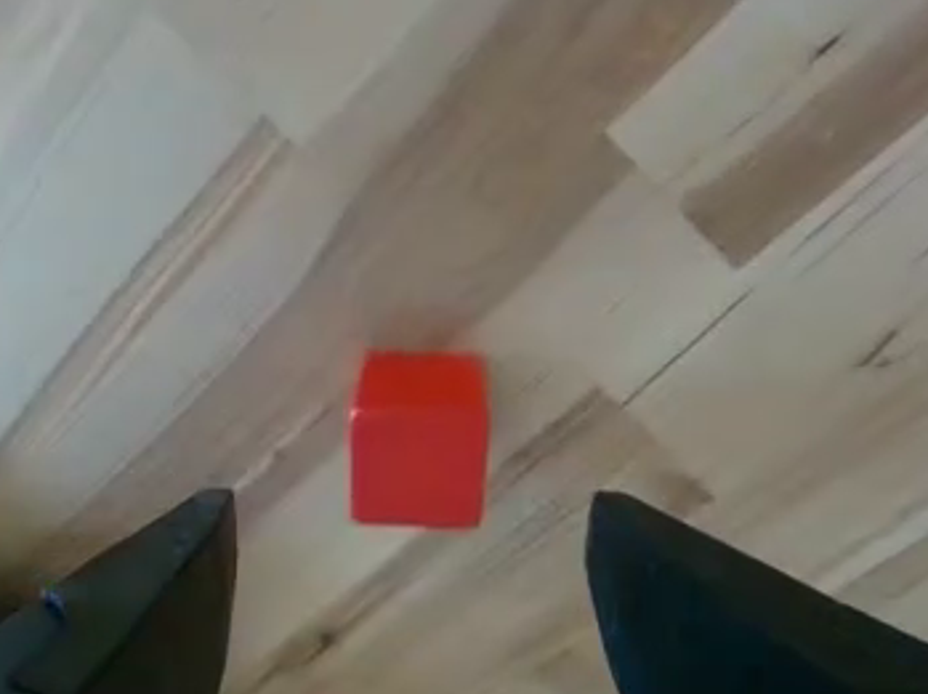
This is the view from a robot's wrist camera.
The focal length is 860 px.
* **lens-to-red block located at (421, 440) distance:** 180 millimetres
